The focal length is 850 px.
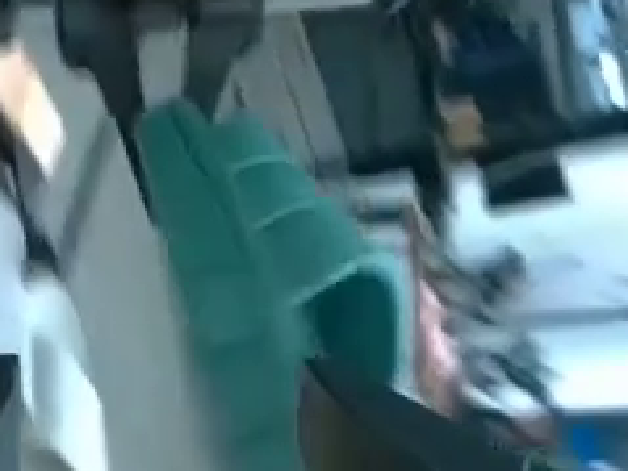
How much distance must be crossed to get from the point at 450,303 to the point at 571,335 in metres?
0.69

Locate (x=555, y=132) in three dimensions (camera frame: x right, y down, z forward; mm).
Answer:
(1268, -561, 5144)

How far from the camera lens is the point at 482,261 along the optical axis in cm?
477.5

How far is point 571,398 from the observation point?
4756 millimetres

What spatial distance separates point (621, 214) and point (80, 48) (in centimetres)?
487.7

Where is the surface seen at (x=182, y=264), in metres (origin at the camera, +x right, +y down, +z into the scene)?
(-0.035, 0.008, 0.228)

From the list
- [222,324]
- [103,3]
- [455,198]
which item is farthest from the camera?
[455,198]

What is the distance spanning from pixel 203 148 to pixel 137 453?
9.106 ft

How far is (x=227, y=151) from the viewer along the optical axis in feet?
0.82

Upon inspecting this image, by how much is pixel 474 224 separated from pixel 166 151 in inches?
179.38

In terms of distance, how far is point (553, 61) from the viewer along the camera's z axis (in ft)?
16.66

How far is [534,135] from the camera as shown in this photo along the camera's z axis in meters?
5.13

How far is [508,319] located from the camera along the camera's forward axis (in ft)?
15.47

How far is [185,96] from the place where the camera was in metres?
0.32

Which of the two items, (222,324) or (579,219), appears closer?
(222,324)

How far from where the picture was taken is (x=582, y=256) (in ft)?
16.04

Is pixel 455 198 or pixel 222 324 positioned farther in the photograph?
pixel 455 198
